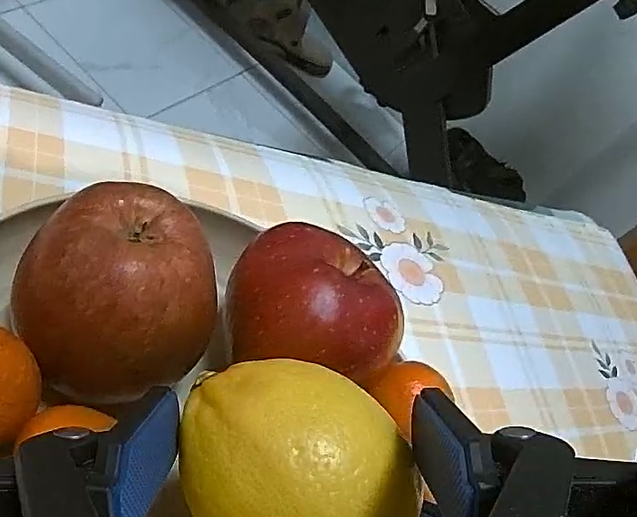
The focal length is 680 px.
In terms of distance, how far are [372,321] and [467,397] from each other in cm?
12.0

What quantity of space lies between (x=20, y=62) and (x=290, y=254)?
86.4 centimetres

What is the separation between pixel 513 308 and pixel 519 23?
71.9cm

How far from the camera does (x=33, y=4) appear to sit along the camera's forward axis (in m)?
1.02

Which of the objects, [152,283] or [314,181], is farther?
[314,181]

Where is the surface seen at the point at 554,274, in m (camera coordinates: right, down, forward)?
(0.155, 0.011, 0.426)

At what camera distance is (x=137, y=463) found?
11.4 cm

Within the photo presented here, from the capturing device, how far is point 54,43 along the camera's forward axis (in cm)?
100.2

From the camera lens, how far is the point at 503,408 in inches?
12.56

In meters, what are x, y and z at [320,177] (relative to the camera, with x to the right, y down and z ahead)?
(0.001, -0.042, 0.350)

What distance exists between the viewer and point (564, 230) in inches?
19.03

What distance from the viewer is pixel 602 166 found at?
126.6cm

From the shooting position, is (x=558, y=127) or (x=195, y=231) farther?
(x=558, y=127)

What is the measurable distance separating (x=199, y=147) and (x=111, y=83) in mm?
796

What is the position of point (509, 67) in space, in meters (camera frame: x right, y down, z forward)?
(0.380, -0.376, 1.269)

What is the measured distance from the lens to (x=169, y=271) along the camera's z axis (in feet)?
0.60

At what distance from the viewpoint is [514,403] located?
1.070 ft

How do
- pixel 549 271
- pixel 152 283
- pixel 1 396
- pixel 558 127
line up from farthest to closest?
pixel 558 127 > pixel 549 271 > pixel 152 283 > pixel 1 396

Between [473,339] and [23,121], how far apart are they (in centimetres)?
23.6

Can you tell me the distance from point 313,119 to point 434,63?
0.986ft

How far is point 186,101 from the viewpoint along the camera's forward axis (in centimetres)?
110.2

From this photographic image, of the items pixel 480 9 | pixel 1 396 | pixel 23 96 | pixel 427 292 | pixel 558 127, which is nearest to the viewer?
pixel 1 396

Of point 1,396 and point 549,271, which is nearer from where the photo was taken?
point 1,396
